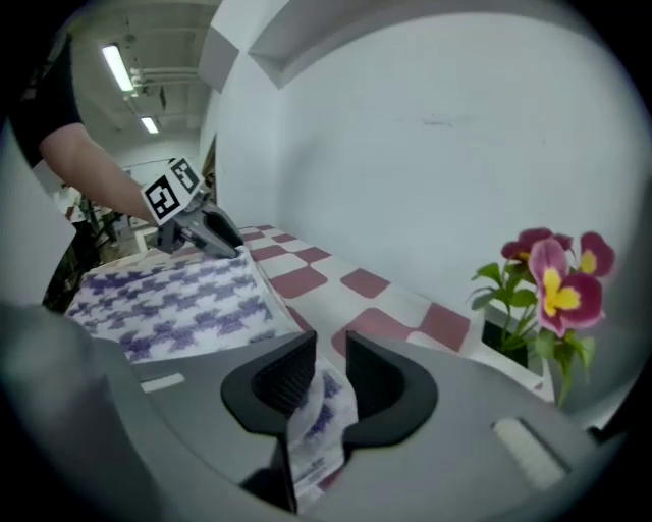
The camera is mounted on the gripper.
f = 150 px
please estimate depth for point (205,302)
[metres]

0.177 metres

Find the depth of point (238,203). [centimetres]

52.5 centimetres

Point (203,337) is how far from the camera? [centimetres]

13.2 centimetres

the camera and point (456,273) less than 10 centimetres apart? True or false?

False

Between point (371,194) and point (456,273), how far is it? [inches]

9.3 inches

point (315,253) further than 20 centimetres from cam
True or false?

True

